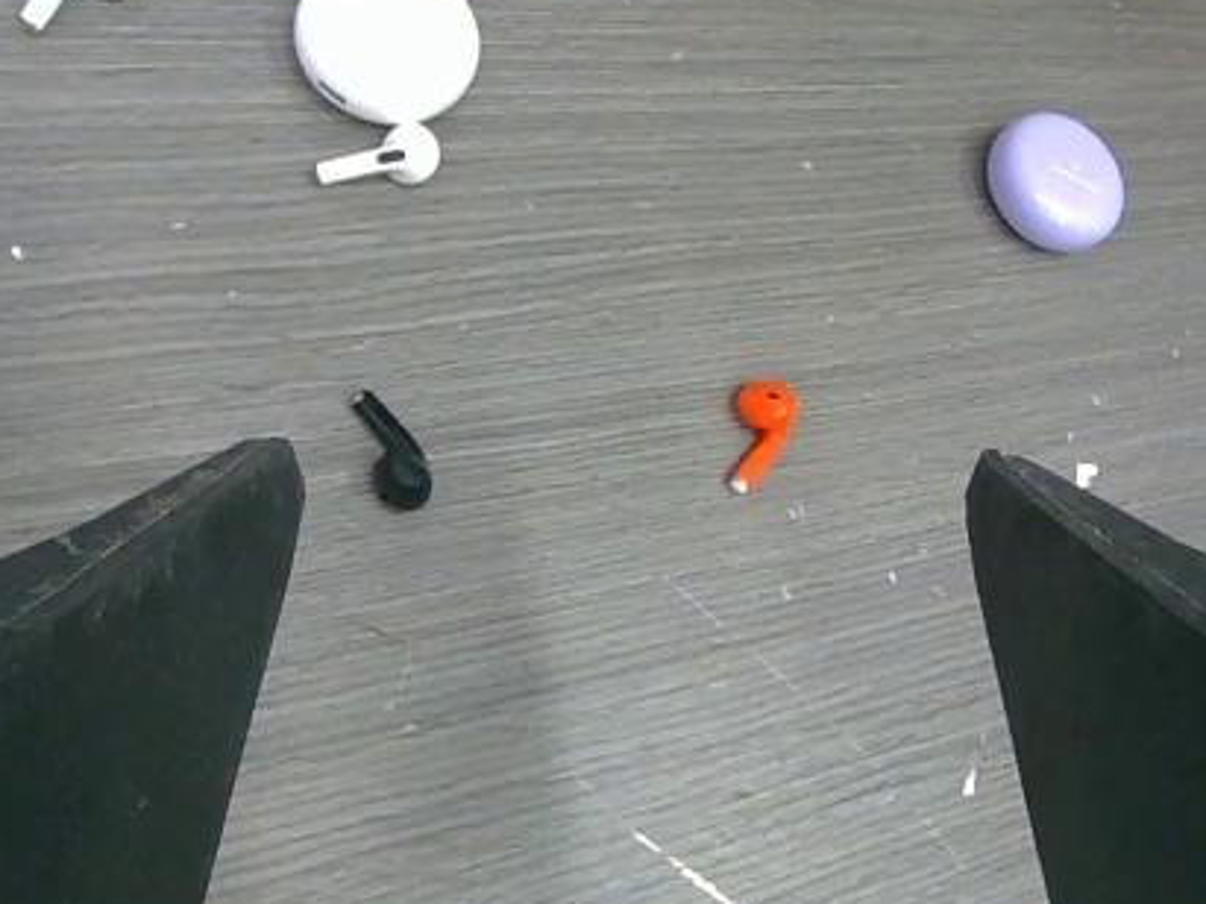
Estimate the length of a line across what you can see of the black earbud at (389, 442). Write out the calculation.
True size ≈ 3.1 cm
Endpoints: (373, 394), (411, 508)
Size in the image = sqrt((411 - 373)^2 + (508 - 394)^2) = 120 px
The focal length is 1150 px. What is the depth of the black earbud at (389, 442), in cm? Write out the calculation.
Depth = focal length * true size / size in the image = 1150 * 3.1 / 120 = 29.7 cm
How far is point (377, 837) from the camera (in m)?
0.251
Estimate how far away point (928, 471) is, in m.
0.340
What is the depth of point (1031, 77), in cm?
41.9
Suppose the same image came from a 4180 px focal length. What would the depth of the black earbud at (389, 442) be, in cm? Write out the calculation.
Depth = focal length * true size / size in the image = 4180 * 3.1 / 120 = 108.0 cm
